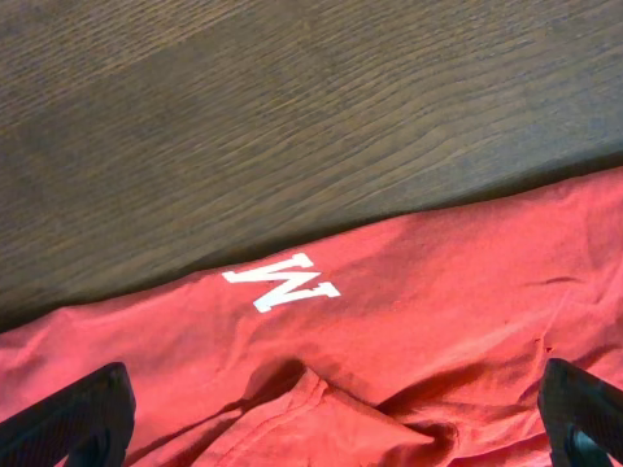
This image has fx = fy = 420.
(1) Depth to pixel column 212, row 73, please.
A: 29.8 centimeters
B: 20.3 centimeters
Solution: B
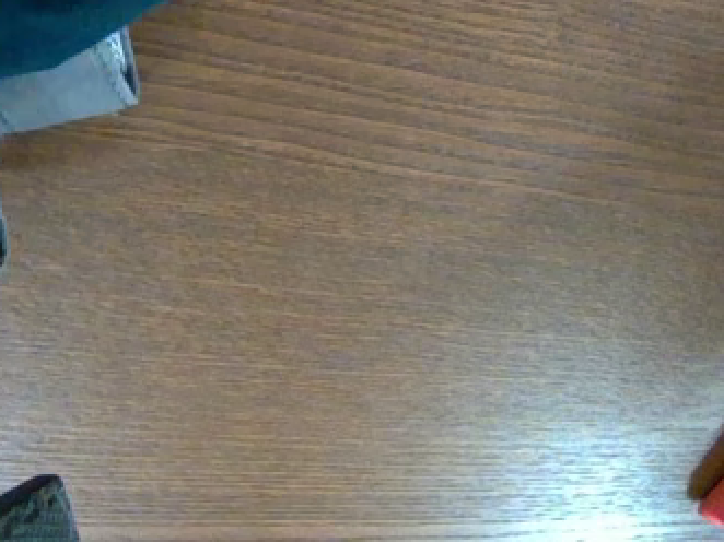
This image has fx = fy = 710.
(2) Depth to pixel column 254, row 44, please.
A: 99.0 centimeters
B: 22.8 centimeters
C: 47.5 centimeters
D: 10.9 centimeters
Solution: B
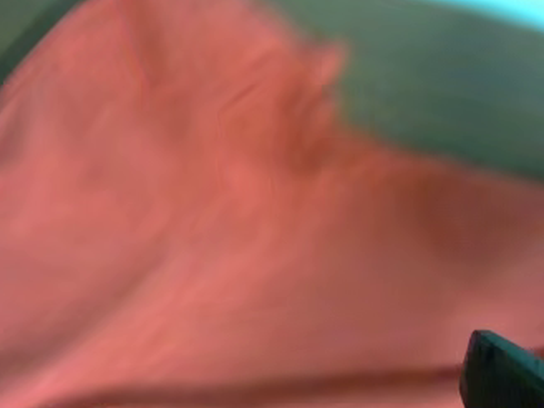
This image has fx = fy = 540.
(3) Depth to pixel column 264, row 125, please.
A: 53.9 centimeters
B: 36.7 centimeters
Solution: B
